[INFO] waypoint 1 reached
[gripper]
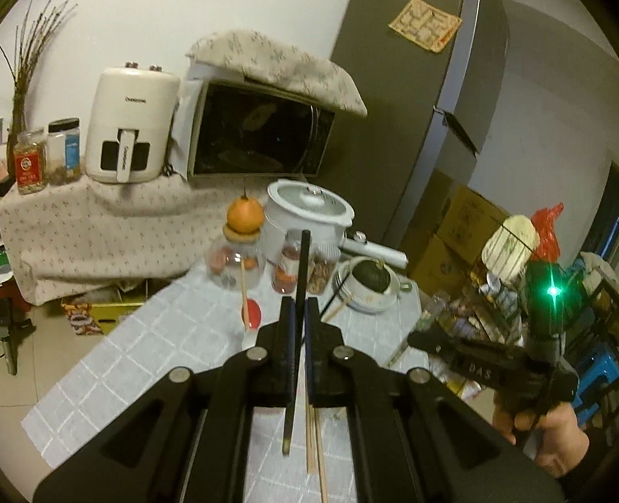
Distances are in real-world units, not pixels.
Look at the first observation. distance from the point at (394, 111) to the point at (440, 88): 20.6 centimeters
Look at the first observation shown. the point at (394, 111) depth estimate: 76.3 centimeters
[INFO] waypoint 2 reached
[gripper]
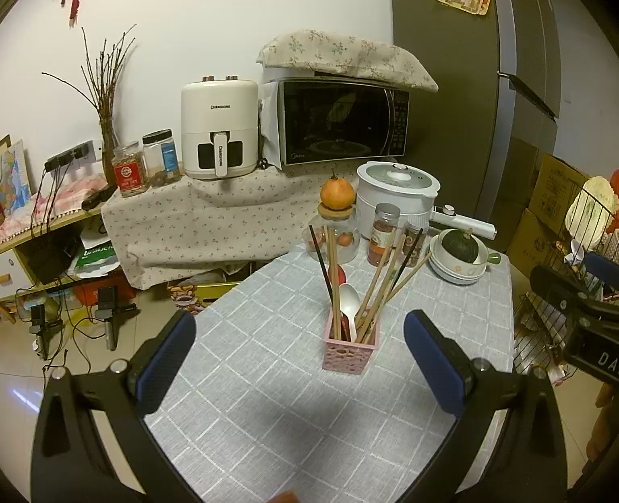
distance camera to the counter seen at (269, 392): 34.7 centimeters
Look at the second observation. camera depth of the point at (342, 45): 49.0 centimeters
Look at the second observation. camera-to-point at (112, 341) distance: 59.8 centimeters
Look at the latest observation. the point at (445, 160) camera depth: 81.3 centimeters
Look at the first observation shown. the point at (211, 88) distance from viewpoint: 44.0 centimeters
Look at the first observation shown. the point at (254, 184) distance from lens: 74.1 centimeters
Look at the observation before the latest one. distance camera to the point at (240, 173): 64.4 centimeters
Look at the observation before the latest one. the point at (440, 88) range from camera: 61.1 centimeters
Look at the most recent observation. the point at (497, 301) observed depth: 48.1 centimeters
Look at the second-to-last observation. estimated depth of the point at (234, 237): 49.3 centimeters
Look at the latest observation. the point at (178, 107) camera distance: 69.0 centimeters
